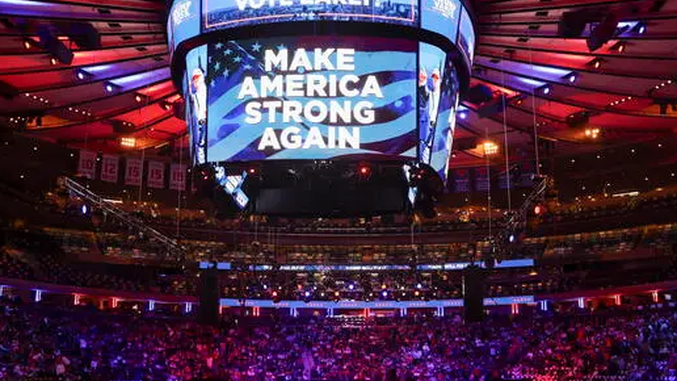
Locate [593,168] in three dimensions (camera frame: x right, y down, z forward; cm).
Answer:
(1599, -136, 4530)

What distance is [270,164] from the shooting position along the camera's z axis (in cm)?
1754

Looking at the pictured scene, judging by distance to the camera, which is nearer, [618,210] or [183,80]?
[183,80]

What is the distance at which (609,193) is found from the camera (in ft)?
151

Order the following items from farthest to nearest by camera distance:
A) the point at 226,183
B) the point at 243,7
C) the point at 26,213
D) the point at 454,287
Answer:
the point at 454,287 > the point at 26,213 > the point at 226,183 > the point at 243,7

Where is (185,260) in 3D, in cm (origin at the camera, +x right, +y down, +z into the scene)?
(-679, 312, 3251)

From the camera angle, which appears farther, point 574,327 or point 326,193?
point 574,327

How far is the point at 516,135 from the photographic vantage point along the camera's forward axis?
31.7 metres

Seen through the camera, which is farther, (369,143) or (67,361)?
(67,361)

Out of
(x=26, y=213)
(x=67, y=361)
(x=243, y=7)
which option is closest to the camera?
(x=243, y=7)

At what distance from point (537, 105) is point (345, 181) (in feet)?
31.7

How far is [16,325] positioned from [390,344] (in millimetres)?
21943

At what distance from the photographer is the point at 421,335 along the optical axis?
46.8 m

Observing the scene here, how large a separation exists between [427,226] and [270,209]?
107ft

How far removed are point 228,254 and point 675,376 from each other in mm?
30922

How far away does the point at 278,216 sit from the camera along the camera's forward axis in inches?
833

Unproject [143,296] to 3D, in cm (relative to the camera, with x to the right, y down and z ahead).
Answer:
(-1222, 663, 4592)

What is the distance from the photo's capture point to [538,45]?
20.7m

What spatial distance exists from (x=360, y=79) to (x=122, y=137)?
17.4 m

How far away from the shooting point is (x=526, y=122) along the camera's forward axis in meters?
28.6

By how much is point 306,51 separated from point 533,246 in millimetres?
36557

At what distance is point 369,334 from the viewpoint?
159 ft

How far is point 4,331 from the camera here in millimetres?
33795
